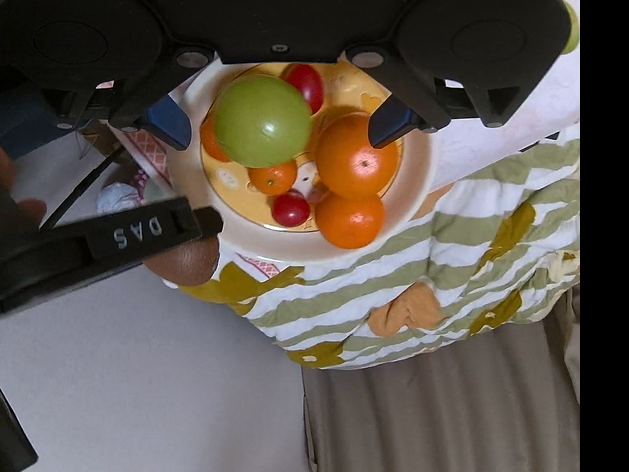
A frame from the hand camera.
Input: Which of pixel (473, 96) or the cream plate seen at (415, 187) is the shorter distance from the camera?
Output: pixel (473, 96)
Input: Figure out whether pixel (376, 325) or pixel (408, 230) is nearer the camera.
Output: pixel (408, 230)
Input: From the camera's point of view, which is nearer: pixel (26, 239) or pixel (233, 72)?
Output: pixel (26, 239)
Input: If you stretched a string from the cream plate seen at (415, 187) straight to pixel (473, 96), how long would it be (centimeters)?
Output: 15.6 cm
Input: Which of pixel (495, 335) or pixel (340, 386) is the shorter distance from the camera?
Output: pixel (495, 335)
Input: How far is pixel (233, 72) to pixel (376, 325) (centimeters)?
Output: 75.5 cm
